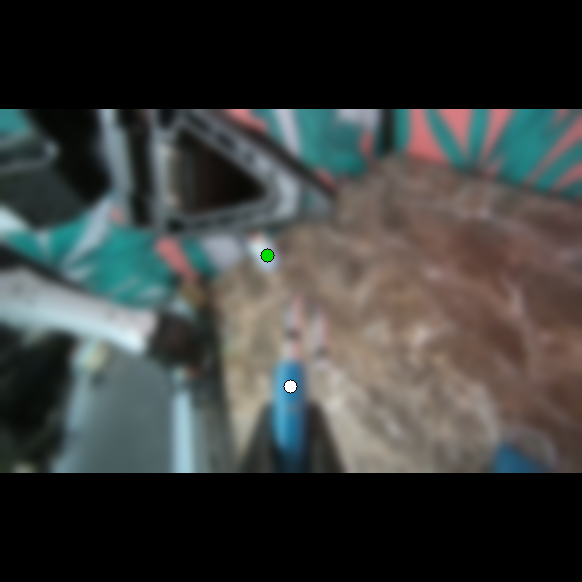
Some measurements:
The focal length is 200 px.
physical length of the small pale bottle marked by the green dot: 92 millimeters
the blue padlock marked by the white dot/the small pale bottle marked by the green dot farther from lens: the small pale bottle
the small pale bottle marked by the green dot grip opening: 58 millimeters
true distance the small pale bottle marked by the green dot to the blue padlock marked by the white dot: 477 millimeters
